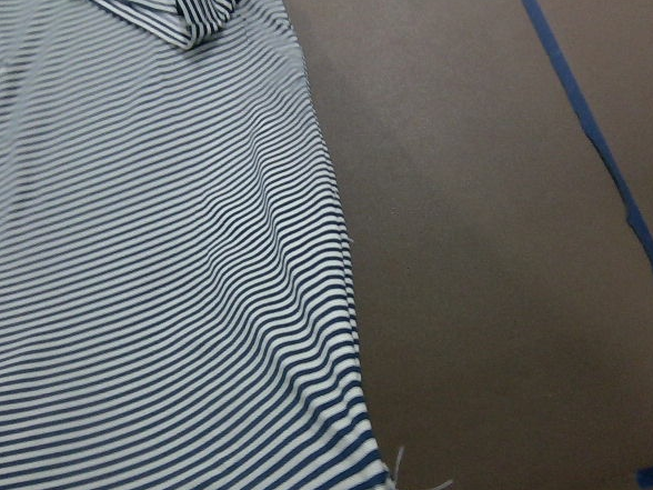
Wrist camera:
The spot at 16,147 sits 37.2 centimetres from the camera.
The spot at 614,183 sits 32.9 centimetres from the camera.
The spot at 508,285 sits 32.2 centimetres from the camera.
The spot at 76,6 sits 41.2 centimetres from the camera.
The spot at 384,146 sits 36.1 centimetres from the camera.
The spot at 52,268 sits 32.9 centimetres from the camera.
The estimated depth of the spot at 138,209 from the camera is 33.9 centimetres.
